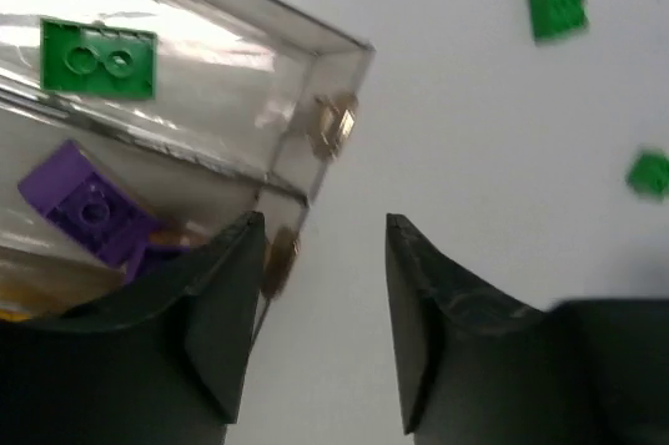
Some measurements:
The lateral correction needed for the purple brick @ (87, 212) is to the left.
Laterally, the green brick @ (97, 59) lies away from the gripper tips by 10.6cm to the left.
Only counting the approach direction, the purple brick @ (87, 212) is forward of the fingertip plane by 4.8cm.
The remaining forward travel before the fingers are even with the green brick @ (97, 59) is 9.7cm.
